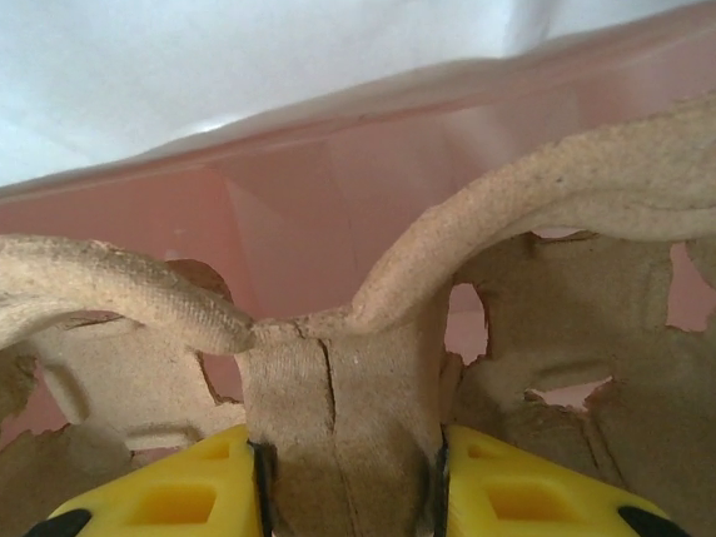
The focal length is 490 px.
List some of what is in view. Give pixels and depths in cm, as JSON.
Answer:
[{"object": "pulp cup carrier", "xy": [362, 346], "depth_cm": 7.3}]

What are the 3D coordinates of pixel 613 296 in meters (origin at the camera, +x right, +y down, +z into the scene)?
(0.051, 0.006, 0.099)

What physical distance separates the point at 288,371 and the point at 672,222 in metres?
0.06

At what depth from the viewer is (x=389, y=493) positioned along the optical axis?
0.250 ft

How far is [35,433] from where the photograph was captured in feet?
0.37

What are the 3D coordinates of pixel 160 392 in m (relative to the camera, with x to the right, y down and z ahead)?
(-0.041, 0.026, 0.101)

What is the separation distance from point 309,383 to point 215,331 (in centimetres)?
1.6

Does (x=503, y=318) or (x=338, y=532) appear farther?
(x=503, y=318)

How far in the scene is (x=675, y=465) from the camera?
101 mm

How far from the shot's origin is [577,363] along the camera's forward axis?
10.5 cm

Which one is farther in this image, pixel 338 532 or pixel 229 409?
pixel 229 409

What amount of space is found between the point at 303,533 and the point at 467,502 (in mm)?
30

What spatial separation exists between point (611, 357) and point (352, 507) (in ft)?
0.21

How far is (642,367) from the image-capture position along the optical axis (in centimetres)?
10.5

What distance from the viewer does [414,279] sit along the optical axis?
0.230 ft

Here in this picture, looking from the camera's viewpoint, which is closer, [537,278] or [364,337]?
[364,337]

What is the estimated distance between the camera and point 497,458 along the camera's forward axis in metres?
0.08

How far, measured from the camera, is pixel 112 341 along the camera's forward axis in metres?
0.10
